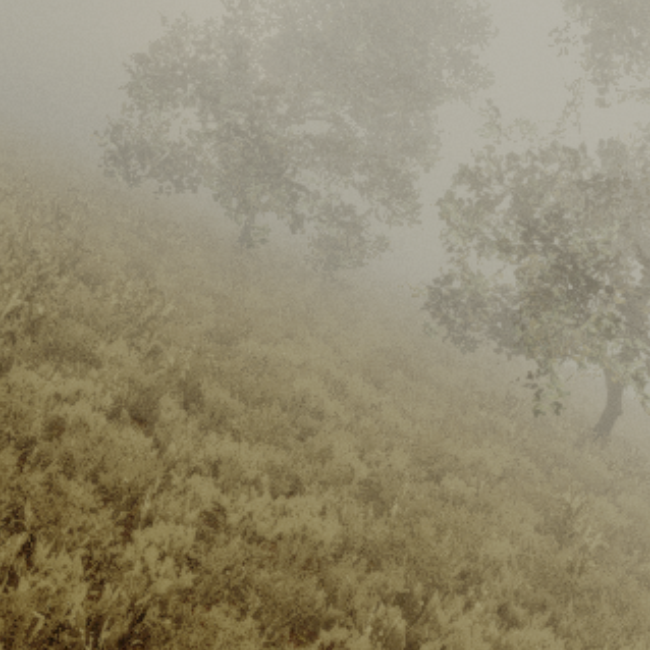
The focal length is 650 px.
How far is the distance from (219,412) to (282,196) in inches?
493

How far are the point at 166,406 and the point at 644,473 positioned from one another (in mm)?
9790

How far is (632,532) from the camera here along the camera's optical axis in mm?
9067

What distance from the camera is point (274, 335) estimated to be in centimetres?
1224

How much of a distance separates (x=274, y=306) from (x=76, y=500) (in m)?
11.0

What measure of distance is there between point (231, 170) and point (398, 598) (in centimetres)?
1572

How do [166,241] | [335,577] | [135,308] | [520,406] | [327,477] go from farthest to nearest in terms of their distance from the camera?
[166,241], [520,406], [135,308], [327,477], [335,577]

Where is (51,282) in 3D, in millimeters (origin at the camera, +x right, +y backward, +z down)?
(-3568, -9051, -616)

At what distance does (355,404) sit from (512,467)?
2760 mm

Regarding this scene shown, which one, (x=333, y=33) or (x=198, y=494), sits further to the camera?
(x=333, y=33)

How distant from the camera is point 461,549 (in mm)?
6449

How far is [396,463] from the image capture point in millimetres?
7886

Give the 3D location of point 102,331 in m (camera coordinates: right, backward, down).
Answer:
(-2.82, -8.81, 0.03)

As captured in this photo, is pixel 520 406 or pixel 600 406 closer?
pixel 520 406

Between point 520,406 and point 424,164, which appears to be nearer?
point 520,406

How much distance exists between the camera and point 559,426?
1402cm

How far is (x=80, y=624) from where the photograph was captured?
398 cm

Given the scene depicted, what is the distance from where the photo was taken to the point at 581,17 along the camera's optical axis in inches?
560

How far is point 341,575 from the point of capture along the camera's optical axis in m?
5.20

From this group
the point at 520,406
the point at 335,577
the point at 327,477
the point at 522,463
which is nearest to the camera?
the point at 335,577

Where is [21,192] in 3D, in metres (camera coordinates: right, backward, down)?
(-7.10, -16.03, -3.22)

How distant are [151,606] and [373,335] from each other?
1154cm

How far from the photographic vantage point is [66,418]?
613 cm
